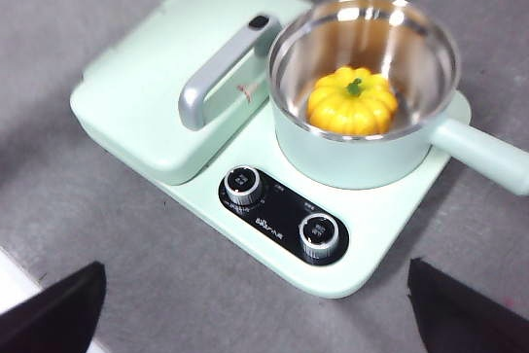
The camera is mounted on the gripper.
To grab the flat griddle cover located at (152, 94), do I steer left or right?
Answer: Left
Let me know the depth of the flat griddle cover.
Answer: Roughly 17.6 inches
How far does the camera sit from the yellow pumpkin?
Answer: Roughly 15.2 inches
For the next grasp on the yellow pumpkin, shift left or shift right?
Answer: Right
